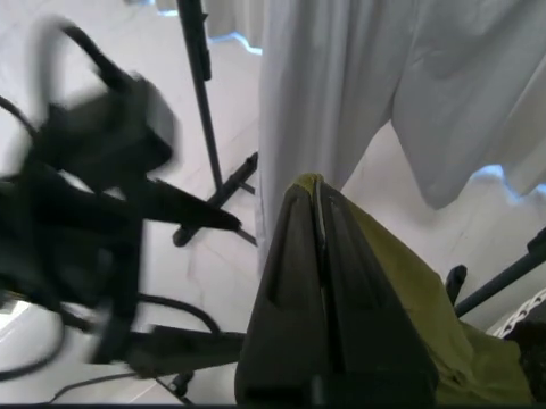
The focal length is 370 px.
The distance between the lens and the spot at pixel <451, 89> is 22.4in.
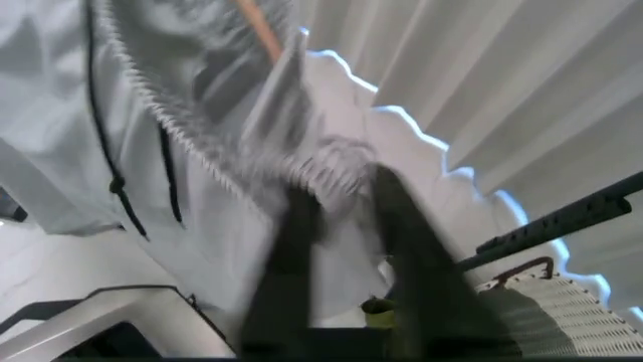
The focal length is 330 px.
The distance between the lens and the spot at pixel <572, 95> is 36.1in.
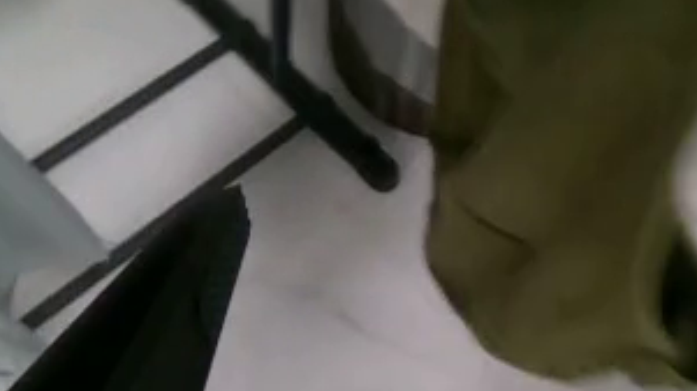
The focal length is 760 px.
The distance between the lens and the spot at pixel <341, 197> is 36.9in.
